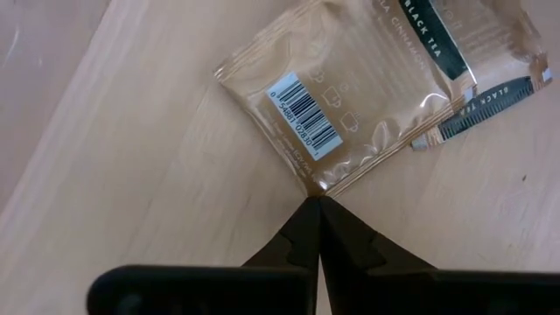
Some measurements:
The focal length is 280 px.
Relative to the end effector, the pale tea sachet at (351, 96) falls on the right.
